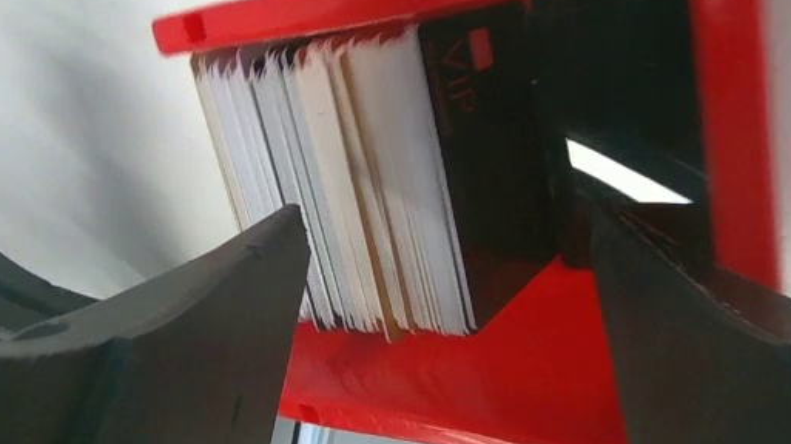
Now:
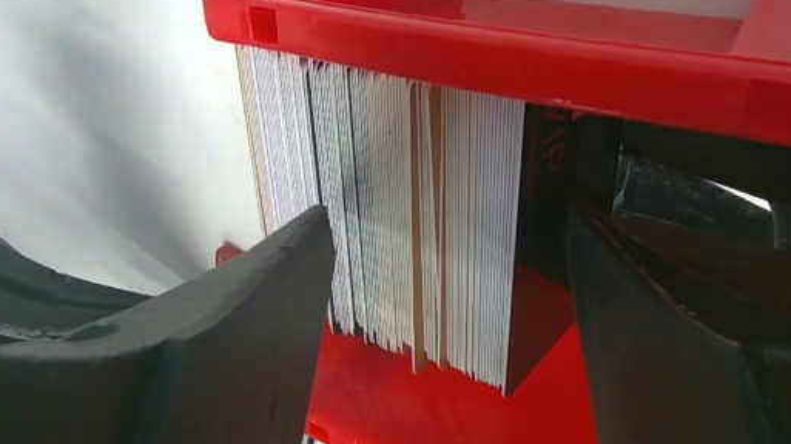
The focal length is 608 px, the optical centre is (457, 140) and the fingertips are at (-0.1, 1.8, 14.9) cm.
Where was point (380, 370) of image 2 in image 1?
[363, 354]
